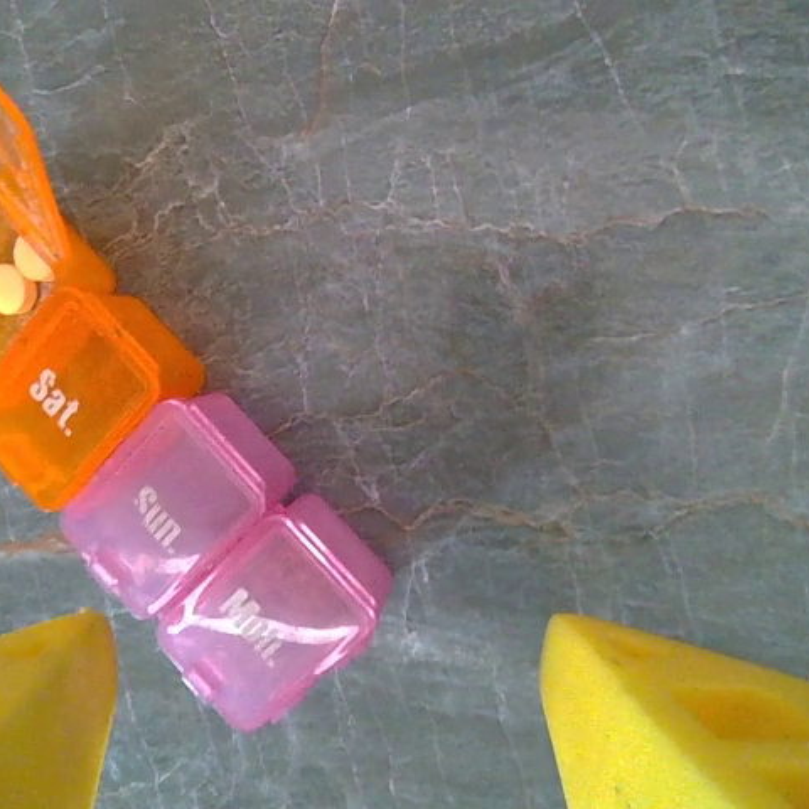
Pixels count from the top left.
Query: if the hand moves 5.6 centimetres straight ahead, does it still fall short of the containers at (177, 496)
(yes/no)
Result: no
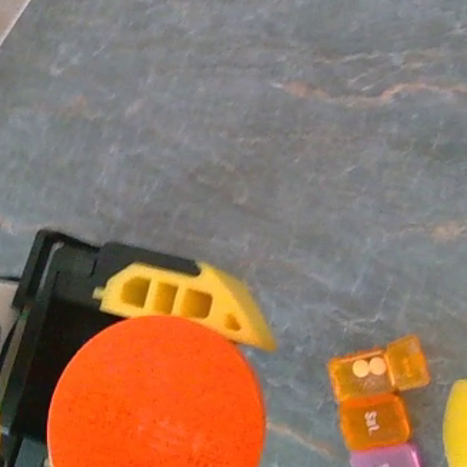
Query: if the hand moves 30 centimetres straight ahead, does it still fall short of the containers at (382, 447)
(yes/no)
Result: no
